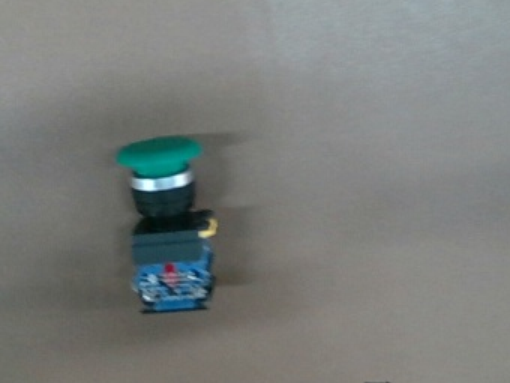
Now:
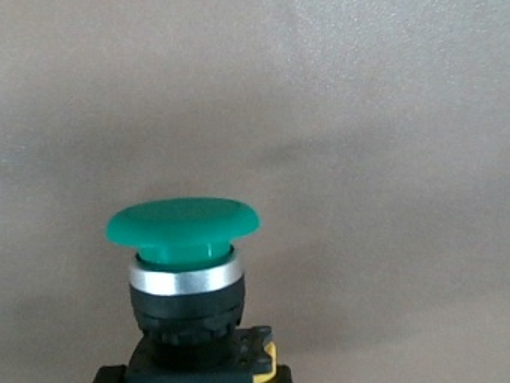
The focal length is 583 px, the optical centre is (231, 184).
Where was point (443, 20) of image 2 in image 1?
[376, 19]
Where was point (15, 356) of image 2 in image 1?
[41, 243]
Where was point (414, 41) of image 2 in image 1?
[354, 32]
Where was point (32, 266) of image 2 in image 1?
[61, 175]
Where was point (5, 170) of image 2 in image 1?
[48, 101]
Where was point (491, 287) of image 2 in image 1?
[398, 219]
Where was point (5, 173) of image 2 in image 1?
[47, 103]
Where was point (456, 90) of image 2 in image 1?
[382, 71]
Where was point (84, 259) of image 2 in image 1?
[100, 173]
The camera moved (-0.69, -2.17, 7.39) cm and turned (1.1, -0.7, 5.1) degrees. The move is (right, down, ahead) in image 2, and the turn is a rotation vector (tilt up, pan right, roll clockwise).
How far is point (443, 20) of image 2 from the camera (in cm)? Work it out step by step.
Same point in image 1: (376, 19)
Lens distortion: small
Without the rotation = (376, 19) rotated by (-1.1, 0.7, -5.1) degrees = (368, 18)
Disparity in x = 368 − 443 = -75 px
Pixels from centre = 368 − 231 = 137 px
Depth = (focal length × move right − pixels from centre × move ahead) / disparity = (583 × (-0.69) − 137 × 7.39) / (-75) = (-402.27 − 1012.43) / (-75) = -1414.7 / (-75) = 18.9 cm
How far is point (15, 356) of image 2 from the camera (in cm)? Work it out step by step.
Same point in image 1: (41, 243)
Lens distortion: small
Without the rotation = (41, 243) rotated by (-1.1, 0.7, -5.1) degrees = (55, 270)
Disparity in y = 270 − 356 = -86 px
Pixels from centre = 270 − 184 = 86 px
Depth = (focal length × move down − pixels from centre × move ahead) / disparity = (583 × (-2.17) − 86 × 7.39) / (-86) = (-1265.11 − 635.54) / (-86) = -1900.65 / (-86) = 22.1 cm
